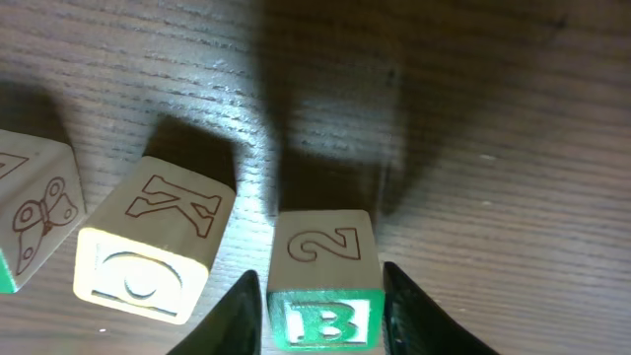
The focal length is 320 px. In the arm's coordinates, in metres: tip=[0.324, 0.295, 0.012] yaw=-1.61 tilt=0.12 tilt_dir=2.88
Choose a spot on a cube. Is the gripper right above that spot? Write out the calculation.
Cube: pixel (325, 287)
Going straight down, the gripper lands at: (311, 293)
Gap right in the picture: about 0.004 m
Gap up in the picture: about 0.012 m
Picture right, in the arm's axes = (cos(yaw), sin(yaw)) = (cos(-1.61), sin(-1.61)) = (-0.039, -0.999)
Picture up, in the arm's axes = (-sin(yaw), cos(yaw)) = (0.999, -0.039)
Move = gap right * picture right + gap up * picture up = 0.004 * (-0.039, -0.999) + 0.012 * (0.999, -0.039) = (0.012, -0.004) m
Target = tip + move = (0.324, 0.295) + (0.012, -0.004) = (0.336, 0.291) m
Distance to move = sqrt(0.012^2 + (-0.004)^2) = 0.013 m
Lined up (within 0.02 m)? 0.013 < 0.02, so yes
